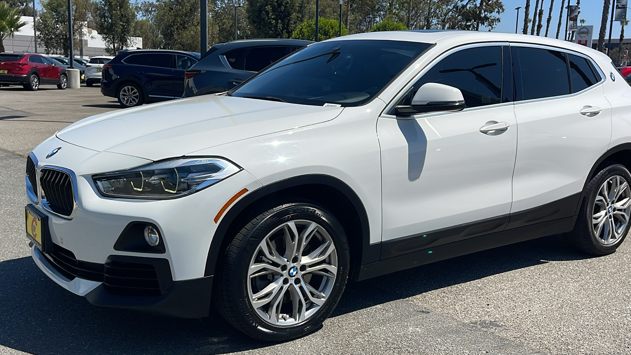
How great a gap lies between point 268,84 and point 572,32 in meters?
65.0

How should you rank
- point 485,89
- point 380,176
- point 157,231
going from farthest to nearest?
point 485,89
point 380,176
point 157,231

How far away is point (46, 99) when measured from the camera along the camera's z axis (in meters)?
21.9

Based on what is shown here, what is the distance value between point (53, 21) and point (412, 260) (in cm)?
6826

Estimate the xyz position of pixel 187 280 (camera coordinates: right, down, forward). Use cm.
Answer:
(-61, 49, 312)

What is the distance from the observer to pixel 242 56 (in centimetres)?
1159

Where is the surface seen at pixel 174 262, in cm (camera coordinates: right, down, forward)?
(-66, 40, 308)

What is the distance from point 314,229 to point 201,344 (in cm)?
85

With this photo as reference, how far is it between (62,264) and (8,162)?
591 centimetres

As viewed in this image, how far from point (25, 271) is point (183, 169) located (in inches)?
80.2

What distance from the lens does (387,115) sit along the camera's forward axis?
12.2 feet

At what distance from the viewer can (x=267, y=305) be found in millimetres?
3427

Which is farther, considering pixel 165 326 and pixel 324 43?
pixel 324 43

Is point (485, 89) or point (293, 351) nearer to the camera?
point (293, 351)

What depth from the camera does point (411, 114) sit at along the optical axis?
377cm

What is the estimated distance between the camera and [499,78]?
4.39m

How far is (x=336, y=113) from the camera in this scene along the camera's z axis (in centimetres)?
362

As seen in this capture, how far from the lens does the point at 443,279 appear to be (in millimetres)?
4533

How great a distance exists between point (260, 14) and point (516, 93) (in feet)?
218

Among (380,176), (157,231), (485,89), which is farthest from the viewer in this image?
(485,89)

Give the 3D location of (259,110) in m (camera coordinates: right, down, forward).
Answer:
(-0.32, -0.39, 3.76)

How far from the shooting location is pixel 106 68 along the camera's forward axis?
18022 millimetres
